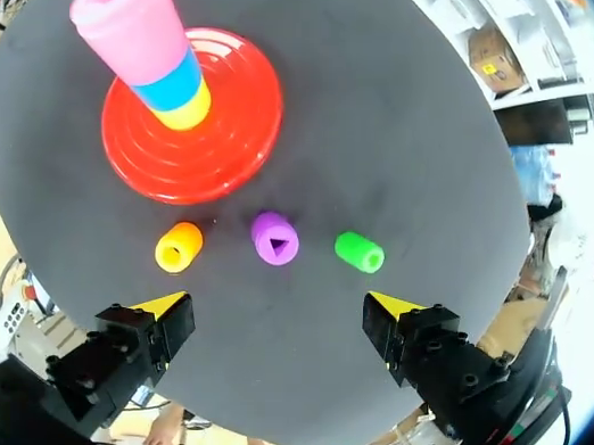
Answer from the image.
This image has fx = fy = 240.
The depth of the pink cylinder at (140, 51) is 7 centimeters.
